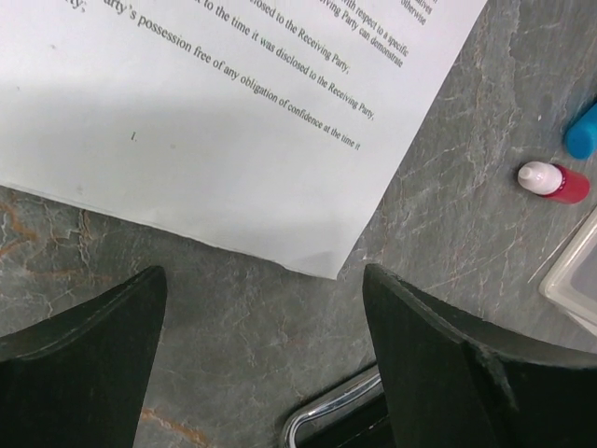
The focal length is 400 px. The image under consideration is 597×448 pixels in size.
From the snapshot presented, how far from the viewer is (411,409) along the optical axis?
0.10 metres

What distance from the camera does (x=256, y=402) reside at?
0.21 m

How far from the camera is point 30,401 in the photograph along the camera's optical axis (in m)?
0.06

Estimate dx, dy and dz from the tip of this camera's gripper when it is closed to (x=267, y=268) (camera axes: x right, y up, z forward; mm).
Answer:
(0, -2, 28)

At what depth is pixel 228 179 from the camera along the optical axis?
0.485 feet

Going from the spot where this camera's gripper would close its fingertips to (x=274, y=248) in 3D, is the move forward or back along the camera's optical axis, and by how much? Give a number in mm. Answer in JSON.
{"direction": "forward", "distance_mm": 25}

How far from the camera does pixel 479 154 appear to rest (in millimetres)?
221

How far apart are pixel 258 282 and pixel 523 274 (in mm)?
226

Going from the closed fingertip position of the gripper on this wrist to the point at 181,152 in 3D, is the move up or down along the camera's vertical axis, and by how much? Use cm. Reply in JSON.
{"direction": "up", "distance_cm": 4.2}

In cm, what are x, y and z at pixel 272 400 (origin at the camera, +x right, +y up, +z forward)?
(-1.4, -9.6, 21.8)

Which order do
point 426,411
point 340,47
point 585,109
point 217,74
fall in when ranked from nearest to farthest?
point 426,411
point 217,74
point 340,47
point 585,109

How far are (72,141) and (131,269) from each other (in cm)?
5.0

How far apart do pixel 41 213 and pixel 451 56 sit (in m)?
0.17

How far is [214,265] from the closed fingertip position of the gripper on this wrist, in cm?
2.4

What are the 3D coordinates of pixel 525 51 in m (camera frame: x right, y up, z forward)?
(0.111, 0.084, 0.205)

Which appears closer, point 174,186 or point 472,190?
point 174,186

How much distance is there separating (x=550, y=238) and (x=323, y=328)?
199 millimetres

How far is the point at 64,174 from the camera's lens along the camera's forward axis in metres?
0.12

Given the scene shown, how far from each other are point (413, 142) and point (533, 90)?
83 mm

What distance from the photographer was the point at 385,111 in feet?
0.57

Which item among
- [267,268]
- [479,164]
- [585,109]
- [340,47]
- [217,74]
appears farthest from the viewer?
[585,109]

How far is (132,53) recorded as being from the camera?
0.375 feet

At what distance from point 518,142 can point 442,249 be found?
0.237 feet

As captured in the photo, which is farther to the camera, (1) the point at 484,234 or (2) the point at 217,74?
(1) the point at 484,234

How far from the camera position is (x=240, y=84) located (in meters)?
0.14

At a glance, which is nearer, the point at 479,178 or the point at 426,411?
the point at 426,411

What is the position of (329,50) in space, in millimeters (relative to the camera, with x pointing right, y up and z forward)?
(11, 63, 148)
